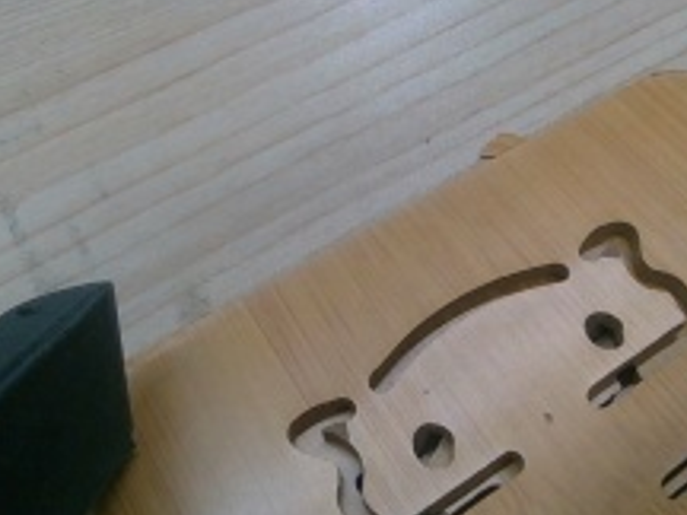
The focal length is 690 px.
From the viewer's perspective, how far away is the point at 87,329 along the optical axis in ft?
0.26

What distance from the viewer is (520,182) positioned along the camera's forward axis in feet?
0.39

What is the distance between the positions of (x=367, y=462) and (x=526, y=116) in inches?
3.14

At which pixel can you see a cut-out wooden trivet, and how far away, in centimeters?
(542,411), 9.7 centimeters

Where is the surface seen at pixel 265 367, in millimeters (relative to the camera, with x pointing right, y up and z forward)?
(-11, -16, 102)

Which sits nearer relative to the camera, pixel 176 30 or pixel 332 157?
pixel 332 157

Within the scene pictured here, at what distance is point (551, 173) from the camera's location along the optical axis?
0.392 feet

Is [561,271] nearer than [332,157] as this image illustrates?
Yes

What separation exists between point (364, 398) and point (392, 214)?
38 mm

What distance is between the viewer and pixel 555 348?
0.10 m

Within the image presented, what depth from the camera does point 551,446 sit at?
0.09m

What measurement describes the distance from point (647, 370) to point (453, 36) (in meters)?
0.08

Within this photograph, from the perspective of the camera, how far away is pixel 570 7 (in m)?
0.15

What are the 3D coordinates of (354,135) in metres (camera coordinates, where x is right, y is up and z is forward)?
(0.002, 0.024, 0.135)

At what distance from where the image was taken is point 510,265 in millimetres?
111

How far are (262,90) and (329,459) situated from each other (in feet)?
0.27

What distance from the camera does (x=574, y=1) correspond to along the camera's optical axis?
0.498 ft

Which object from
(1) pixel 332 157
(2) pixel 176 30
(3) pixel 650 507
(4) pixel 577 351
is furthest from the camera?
(2) pixel 176 30
